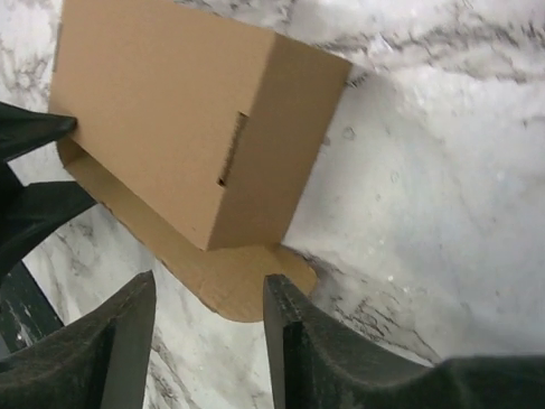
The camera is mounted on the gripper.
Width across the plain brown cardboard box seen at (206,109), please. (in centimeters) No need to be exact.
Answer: 9 cm
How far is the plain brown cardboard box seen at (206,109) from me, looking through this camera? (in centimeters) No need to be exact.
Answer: 18 cm
